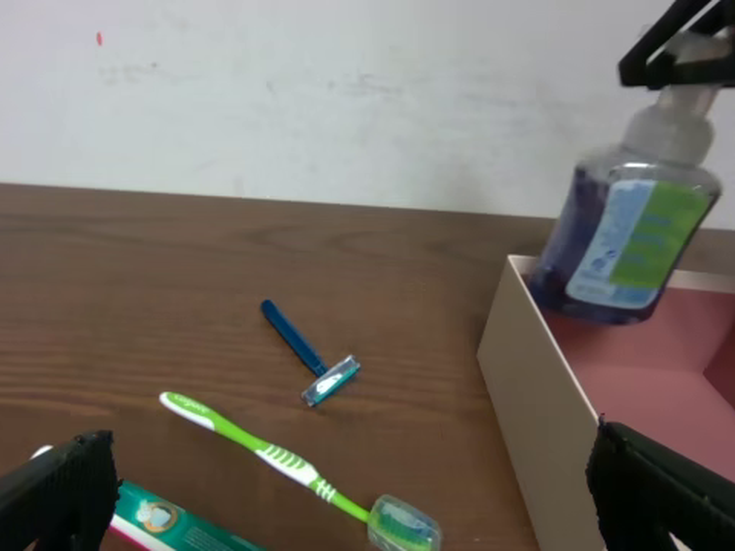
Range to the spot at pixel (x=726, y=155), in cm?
It's 64.5 cm away.

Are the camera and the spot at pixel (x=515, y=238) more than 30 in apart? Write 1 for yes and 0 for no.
0

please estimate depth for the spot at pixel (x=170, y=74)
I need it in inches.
Somewhere near 20.5 in.

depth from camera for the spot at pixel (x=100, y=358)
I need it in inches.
That's 13.3 in.

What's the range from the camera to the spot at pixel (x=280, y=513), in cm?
Close to 25.9 cm.

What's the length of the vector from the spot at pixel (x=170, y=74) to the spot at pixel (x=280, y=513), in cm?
Somewhere around 46.0 cm.

